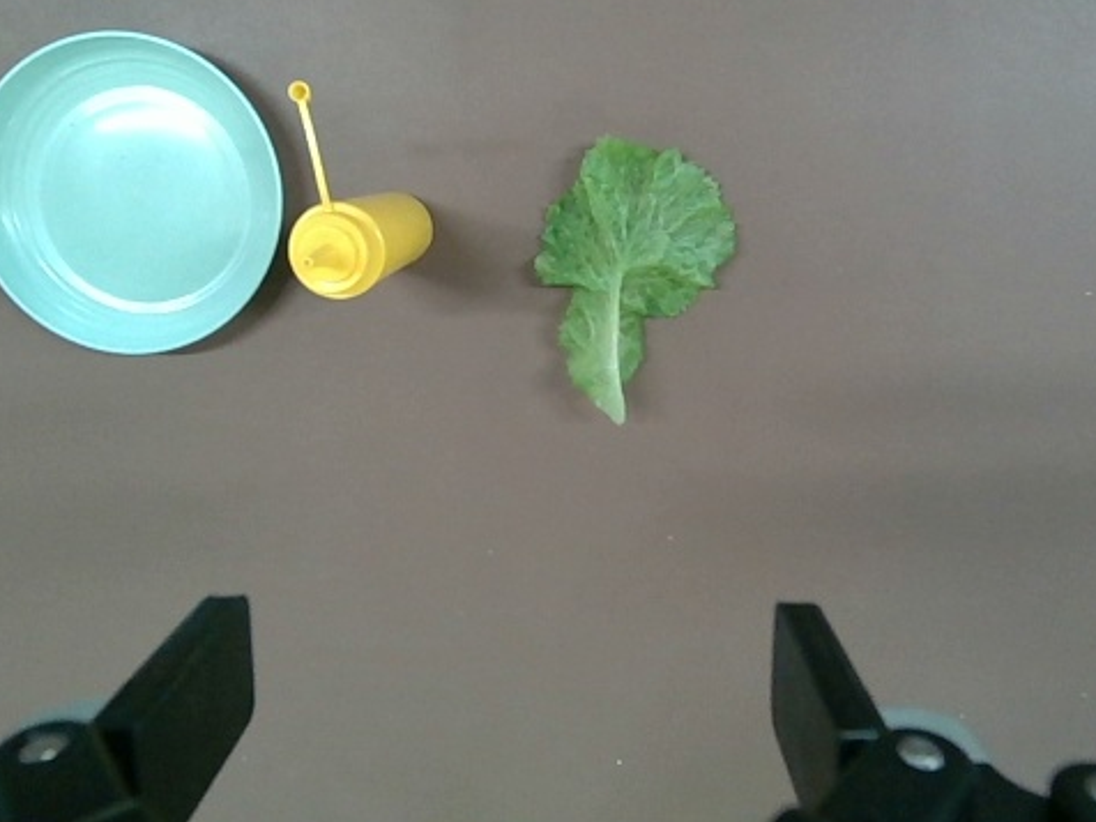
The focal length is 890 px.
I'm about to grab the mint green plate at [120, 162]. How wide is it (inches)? 7.9 inches, roughly.
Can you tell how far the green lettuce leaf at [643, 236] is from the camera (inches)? Around 21.8 inches.
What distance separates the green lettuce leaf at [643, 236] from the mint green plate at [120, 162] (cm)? approx 33.6 centimeters
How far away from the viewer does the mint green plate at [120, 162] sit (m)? About 0.565 meters from the camera.
